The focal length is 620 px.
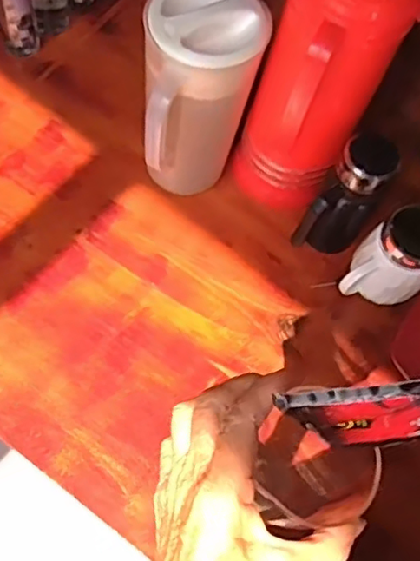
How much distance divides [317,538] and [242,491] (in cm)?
4.8

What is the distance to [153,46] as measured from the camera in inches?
26.34

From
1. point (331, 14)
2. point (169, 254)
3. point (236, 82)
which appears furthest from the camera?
point (169, 254)

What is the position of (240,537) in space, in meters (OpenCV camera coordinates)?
(0.015, 0.117, 0.272)

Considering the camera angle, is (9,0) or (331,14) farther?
(9,0)

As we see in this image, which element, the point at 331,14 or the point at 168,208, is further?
the point at 168,208

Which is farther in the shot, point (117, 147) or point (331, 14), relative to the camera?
point (117, 147)

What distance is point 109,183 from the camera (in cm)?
84.4

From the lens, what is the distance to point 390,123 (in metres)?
0.91

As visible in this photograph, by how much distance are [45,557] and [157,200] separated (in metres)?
0.70

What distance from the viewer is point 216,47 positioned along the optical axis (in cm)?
66.3

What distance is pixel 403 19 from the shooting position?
65.4 cm

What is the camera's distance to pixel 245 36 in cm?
67.3

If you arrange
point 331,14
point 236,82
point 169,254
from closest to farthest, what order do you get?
point 331,14
point 236,82
point 169,254

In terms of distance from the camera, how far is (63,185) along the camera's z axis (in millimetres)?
836

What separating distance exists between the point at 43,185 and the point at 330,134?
366 millimetres

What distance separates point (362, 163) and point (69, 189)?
36.8cm

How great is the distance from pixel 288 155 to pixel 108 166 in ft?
0.79

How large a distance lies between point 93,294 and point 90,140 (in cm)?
23.3

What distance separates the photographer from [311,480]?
0.36 metres

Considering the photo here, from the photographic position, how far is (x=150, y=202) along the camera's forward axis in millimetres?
839

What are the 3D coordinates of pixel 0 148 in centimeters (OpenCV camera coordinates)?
(-28.7, -17.8, 85.1)

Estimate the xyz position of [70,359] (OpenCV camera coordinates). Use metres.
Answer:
(-0.167, 0.094, 0.721)
